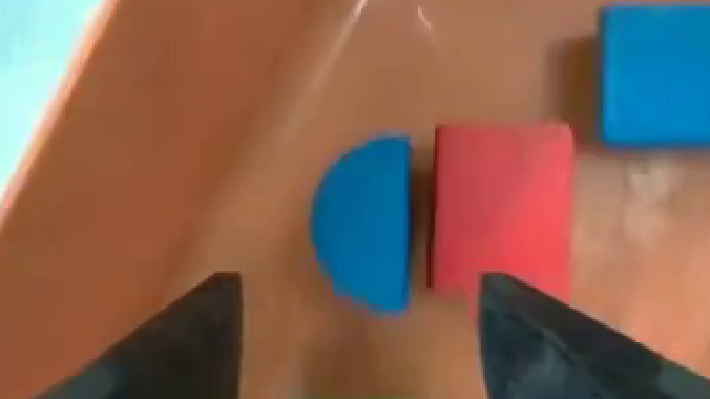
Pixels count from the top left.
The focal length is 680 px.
The front-to-back separation from the spot at (13,219) back to the spot at (454,257) is 0.047 m.
Behind the spot at (509,223), at a greater camera distance, sits the spot at (358,345), by 0.022 m.
Measured from the camera, the spot at (110,360) is 0.072 m away.
The spot at (347,330) is farther from the camera than the spot at (55,166) by 0.065 m.
The 3D distance between the spot at (13,219) and the spot at (509,223) comes to 0.089 m.
